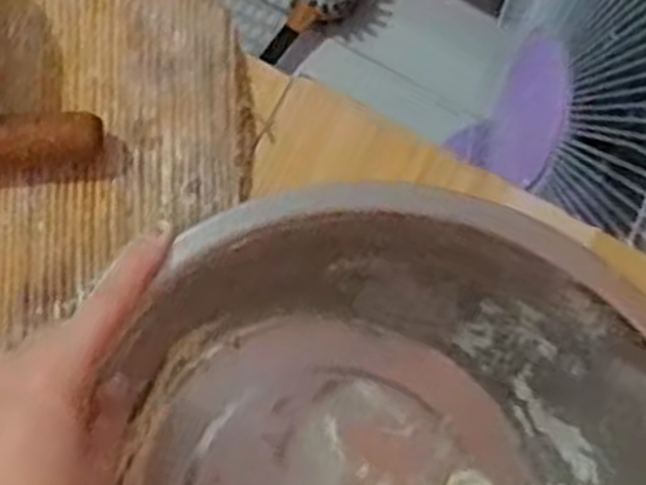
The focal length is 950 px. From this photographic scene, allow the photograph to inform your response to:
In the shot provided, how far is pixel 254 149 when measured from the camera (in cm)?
54.9

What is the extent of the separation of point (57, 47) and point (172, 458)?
23.7 centimetres

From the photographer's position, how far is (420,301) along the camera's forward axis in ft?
1.674

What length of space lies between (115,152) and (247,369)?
0.139 m

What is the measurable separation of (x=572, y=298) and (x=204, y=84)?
0.735 feet

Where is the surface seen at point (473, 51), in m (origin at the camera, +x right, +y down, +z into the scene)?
(0.163, -0.218, 1.130)

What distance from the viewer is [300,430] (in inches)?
20.69

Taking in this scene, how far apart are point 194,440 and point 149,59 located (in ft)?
0.700

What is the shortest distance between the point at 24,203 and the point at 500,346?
0.257 metres

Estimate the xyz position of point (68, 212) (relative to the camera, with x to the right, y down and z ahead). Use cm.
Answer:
(-14.0, -1.5, 51.2)

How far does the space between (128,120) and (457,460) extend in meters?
0.250

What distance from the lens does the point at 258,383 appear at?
52.4 centimetres

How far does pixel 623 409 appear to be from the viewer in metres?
0.479

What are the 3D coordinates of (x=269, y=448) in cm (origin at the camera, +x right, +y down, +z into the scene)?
(-3.1, 10.8, 52.1)

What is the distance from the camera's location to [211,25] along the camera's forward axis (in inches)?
21.71

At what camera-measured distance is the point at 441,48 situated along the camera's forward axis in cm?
114.8

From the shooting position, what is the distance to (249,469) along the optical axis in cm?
51.8

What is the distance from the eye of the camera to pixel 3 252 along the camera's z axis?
50.0cm
